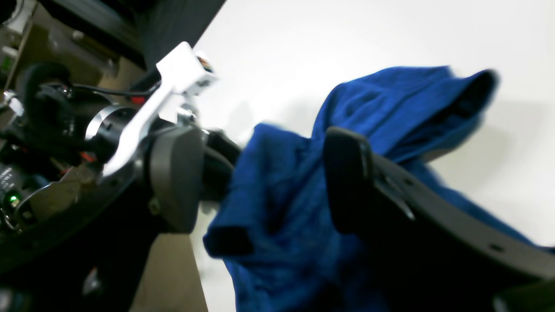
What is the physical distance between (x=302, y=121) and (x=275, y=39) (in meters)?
0.106

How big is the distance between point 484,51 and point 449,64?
18 millimetres

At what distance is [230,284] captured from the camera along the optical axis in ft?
0.742

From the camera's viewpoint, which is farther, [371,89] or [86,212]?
[371,89]

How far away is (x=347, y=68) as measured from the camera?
0.669 feet

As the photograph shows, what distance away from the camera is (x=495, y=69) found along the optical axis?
5.68 inches

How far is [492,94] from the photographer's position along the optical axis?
0.140 meters

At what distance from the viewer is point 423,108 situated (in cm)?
14.2

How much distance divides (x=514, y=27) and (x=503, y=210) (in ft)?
0.342

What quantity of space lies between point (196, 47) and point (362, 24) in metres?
0.250

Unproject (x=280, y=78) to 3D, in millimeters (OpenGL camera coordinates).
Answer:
(3, 76, -247)

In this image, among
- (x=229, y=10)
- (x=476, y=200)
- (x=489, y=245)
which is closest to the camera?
(x=489, y=245)

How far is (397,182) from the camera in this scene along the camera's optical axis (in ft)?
0.235

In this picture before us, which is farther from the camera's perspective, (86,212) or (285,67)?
(285,67)

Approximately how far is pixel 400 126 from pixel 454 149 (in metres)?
0.036

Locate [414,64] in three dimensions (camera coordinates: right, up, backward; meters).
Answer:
(0.093, 0.062, -0.173)

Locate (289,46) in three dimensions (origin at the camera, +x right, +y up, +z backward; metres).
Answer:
(0.012, 0.108, -0.250)

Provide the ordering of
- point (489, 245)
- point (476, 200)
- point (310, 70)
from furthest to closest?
1. point (310, 70)
2. point (476, 200)
3. point (489, 245)

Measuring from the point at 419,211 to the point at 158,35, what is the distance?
20.62 inches

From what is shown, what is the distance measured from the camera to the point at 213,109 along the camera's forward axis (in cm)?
30.4

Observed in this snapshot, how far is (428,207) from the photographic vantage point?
62mm

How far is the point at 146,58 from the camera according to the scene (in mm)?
470

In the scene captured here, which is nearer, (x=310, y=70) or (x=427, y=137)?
(x=427, y=137)
